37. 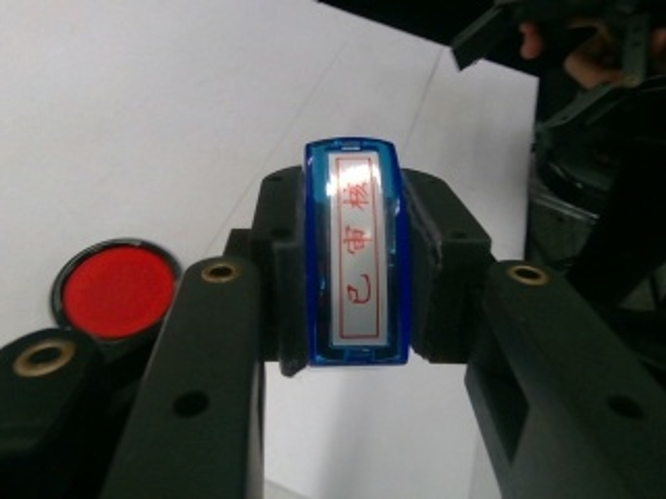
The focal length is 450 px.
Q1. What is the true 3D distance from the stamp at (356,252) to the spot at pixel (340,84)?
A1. 35.3cm

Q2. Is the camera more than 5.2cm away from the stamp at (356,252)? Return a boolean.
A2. true

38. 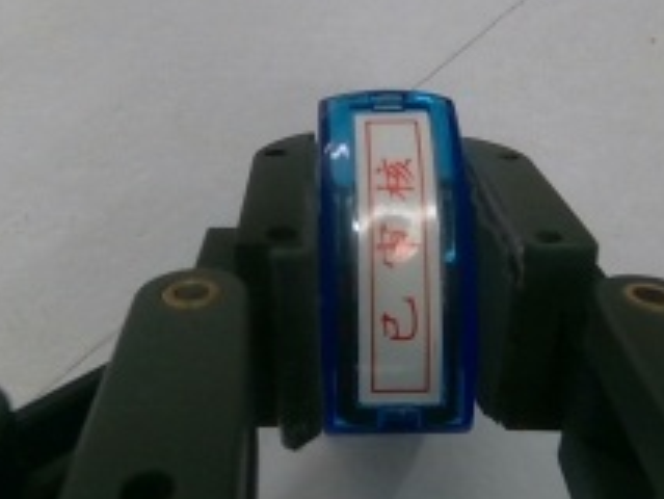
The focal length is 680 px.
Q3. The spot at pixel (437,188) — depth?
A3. 8.7cm

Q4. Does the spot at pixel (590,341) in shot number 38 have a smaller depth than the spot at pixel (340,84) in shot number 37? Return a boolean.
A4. true

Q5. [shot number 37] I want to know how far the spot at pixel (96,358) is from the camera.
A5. 6.1cm

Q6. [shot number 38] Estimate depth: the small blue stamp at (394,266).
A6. 8.6cm

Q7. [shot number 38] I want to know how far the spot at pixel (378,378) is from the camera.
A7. 8.9cm

